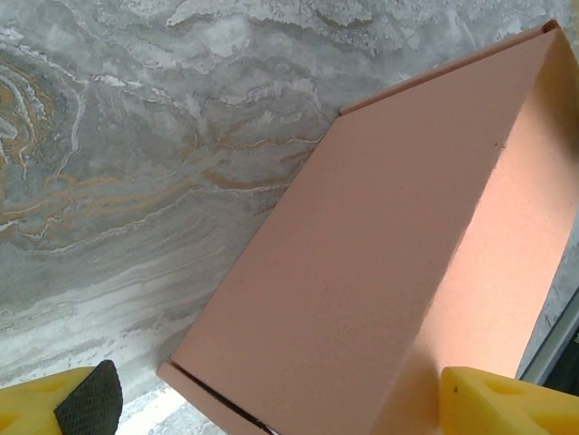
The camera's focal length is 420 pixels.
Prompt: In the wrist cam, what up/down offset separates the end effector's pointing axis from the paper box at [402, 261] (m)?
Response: In the gripper's frame, the paper box's up/down displacement from the approach line is 0.02 meters up.

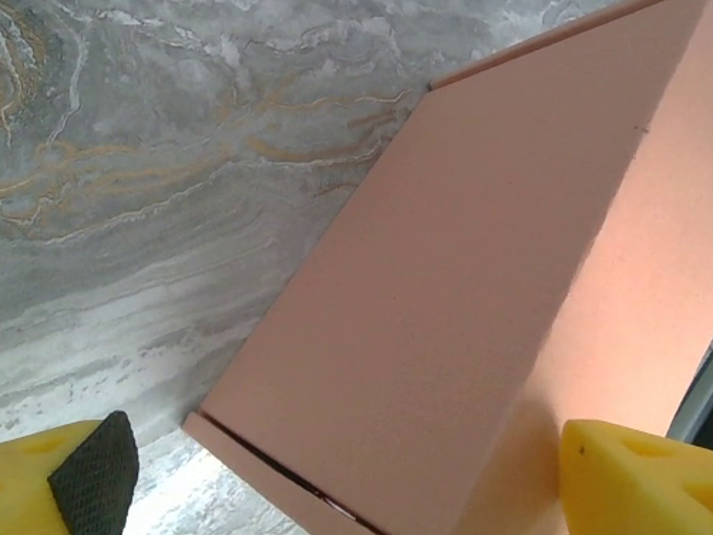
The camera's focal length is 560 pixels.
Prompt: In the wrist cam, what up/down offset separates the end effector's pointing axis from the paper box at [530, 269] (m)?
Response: In the gripper's frame, the paper box's up/down displacement from the approach line is 0.02 meters up.

